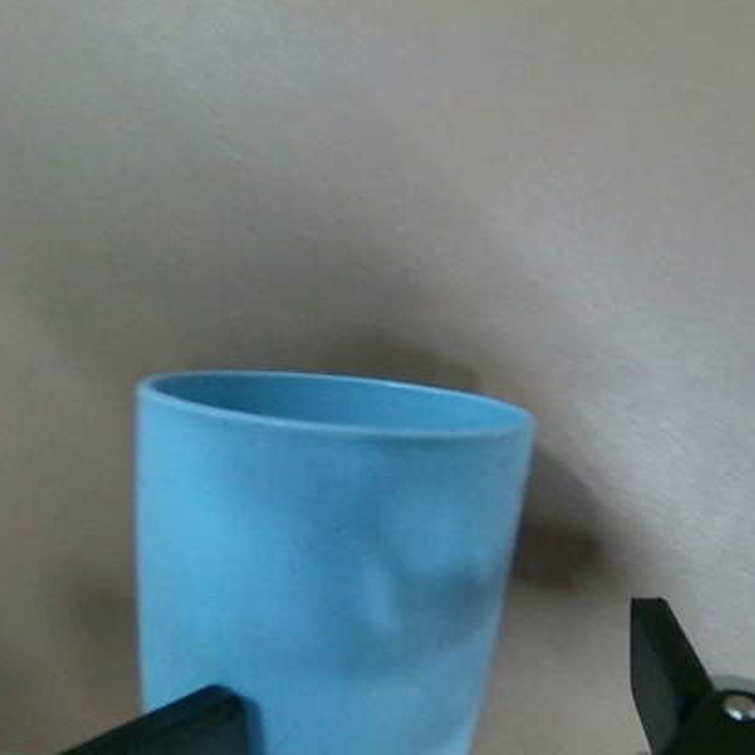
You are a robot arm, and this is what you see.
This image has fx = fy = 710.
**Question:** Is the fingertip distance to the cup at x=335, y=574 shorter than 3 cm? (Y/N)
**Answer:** N

